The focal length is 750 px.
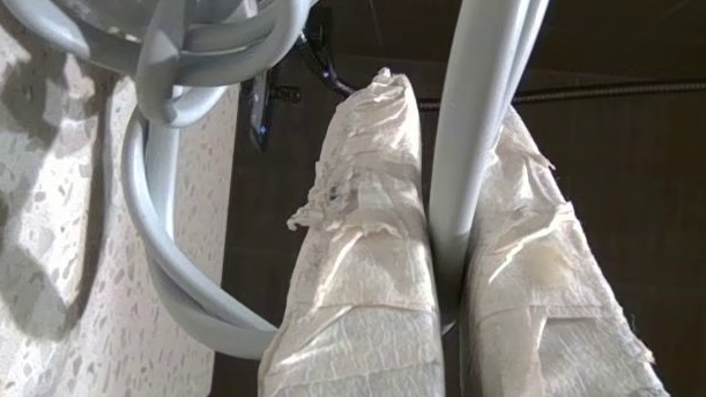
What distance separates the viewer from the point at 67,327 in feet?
0.527

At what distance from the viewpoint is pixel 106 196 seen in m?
0.175

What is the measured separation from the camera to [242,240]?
1.086m

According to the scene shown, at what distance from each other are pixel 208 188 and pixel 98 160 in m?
0.121

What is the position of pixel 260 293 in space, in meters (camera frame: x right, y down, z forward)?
(-0.136, 0.138, 1.110)

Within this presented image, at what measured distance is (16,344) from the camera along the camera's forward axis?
0.459 ft

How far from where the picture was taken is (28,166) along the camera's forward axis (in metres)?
0.135

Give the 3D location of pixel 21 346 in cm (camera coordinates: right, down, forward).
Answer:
(-6.2, 2.8, 14.2)

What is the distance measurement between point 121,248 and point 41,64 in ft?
0.213

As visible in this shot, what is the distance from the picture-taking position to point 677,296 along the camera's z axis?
40.74 inches

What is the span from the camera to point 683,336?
1.038 metres

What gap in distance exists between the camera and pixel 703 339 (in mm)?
1035

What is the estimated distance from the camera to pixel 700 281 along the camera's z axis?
103.1cm

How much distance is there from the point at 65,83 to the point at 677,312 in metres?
1.041

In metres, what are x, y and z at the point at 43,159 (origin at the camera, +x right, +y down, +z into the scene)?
(-0.058, -0.007, 0.141)
